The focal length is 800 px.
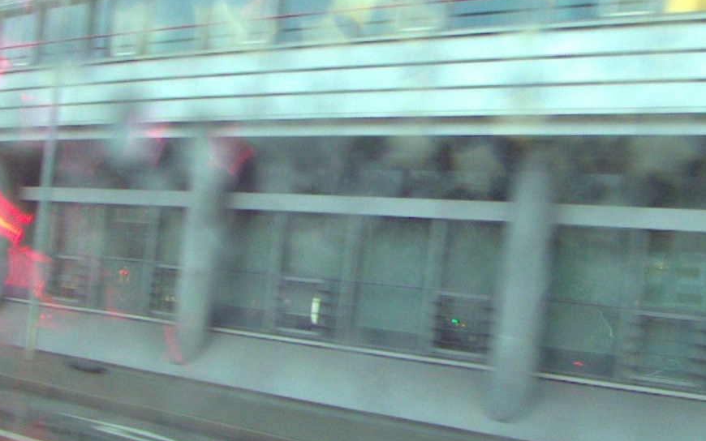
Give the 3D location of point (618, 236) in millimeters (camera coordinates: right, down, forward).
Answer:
(3931, 264, 12358)

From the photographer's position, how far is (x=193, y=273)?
47.2 feet

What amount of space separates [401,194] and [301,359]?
3.18 metres

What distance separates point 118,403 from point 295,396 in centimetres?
296

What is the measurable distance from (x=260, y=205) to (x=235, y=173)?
104 centimetres

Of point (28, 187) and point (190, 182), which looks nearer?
point (190, 182)

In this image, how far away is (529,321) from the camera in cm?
1168

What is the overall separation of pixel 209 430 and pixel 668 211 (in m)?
7.03

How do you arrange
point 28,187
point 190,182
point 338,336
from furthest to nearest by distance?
point 28,187 → point 190,182 → point 338,336

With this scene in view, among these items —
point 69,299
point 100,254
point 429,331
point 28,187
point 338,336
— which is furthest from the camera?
point 69,299

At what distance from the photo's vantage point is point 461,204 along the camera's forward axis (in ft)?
42.7

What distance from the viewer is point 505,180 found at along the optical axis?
13.0 meters

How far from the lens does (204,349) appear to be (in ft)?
47.1

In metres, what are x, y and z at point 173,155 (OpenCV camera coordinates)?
(-3.60, -1.25, 16.06)

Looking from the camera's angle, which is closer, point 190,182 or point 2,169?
point 190,182

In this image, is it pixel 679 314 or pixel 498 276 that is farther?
pixel 498 276

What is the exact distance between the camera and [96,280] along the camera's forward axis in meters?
16.5

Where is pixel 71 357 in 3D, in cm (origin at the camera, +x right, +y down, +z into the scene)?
(-561, 258, 1532)

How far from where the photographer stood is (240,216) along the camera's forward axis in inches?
606

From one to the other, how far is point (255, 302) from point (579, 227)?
5.93 m

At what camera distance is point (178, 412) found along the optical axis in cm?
1111

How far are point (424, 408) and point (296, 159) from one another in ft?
16.7

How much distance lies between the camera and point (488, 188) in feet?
42.9
